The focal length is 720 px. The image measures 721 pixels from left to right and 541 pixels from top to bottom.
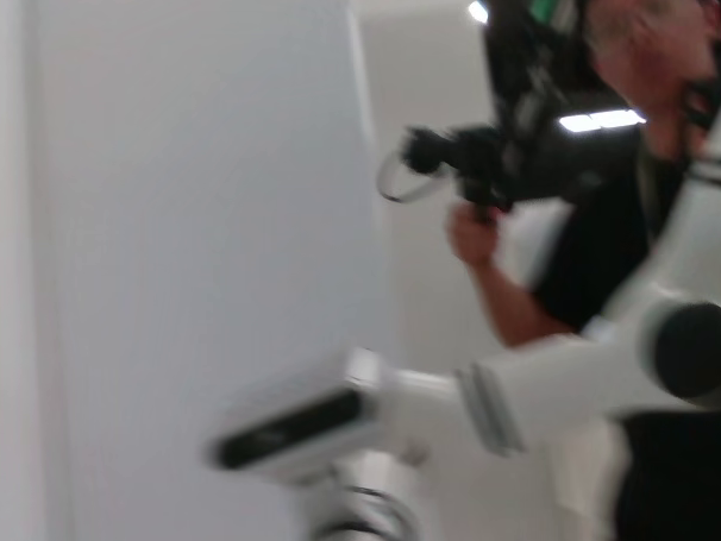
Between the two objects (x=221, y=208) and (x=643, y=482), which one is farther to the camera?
(x=643, y=482)

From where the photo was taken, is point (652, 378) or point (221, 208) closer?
point (652, 378)

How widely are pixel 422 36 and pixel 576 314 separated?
2.433 feet

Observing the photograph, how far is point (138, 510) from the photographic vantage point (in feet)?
2.531

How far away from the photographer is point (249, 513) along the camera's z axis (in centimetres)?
76.8

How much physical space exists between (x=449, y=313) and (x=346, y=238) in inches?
29.26

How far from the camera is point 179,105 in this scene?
85.2 centimetres

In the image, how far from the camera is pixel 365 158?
84.1cm

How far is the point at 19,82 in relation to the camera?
2.739 ft

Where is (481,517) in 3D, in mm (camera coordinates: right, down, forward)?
(250, 515, 1517)

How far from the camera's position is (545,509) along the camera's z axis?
1.525m

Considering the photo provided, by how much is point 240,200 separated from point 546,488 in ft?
3.355

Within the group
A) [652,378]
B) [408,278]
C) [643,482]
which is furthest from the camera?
[408,278]

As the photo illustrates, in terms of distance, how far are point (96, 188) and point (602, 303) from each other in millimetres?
722

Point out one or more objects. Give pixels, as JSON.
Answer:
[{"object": "person", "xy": [591, 226]}]

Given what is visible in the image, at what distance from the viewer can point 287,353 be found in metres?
0.802

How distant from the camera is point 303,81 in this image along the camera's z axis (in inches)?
33.68

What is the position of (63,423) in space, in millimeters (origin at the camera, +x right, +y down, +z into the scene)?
(-325, 168, 792)
